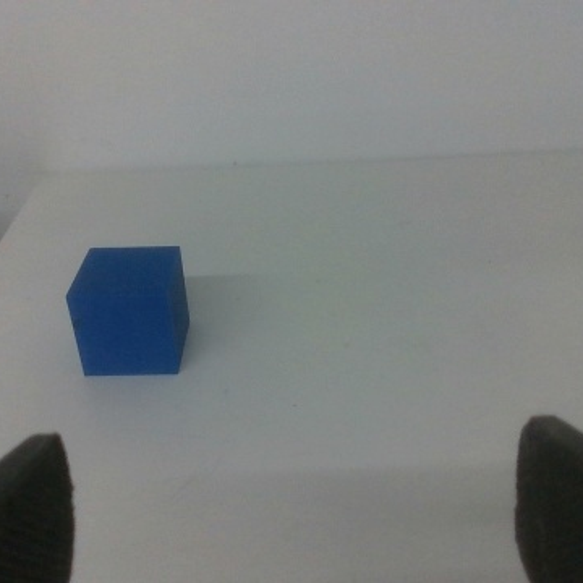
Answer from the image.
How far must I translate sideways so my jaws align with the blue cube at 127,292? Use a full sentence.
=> I need to move sideways to line up with the blue cube at 127,292, and the move is 7.8 centimeters left.
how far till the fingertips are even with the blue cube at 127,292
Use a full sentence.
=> The forward distance from the fingertips along the gripper's pointing direction to the blue cube at 127,292 is 24.0 centimeters.
